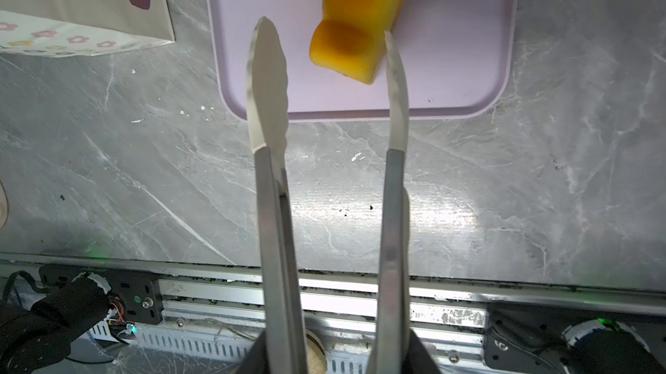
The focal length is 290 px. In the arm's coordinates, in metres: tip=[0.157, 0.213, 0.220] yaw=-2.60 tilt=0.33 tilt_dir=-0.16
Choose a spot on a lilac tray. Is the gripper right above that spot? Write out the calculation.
Lilac tray: pixel (455, 24)
Where the gripper would land: (386, 178)
Error right in the image ≈ 0.053 m
Error up in the image ≈ 0.130 m
Image right, in the arm's axes = (cos(yaw), sin(yaw)) = (cos(-2.60), sin(-2.60)) = (-0.857, -0.516)
Image up, in the arm's axes = (-sin(yaw), cos(yaw)) = (0.516, -0.857)
Move = error right × image right + error up × image up = 0.053 × (-0.857, -0.516) + 0.130 × (0.516, -0.857) = (0.022, -0.139) m
Goal = tip + move = (0.157, 0.213) + (0.022, -0.139) = (0.179, 0.074) m
Distance to move = √(0.022² + (-0.139)²) = 0.141 m
Lined up (within 0.02 m)? 0.141 ≥ 0.02, so no
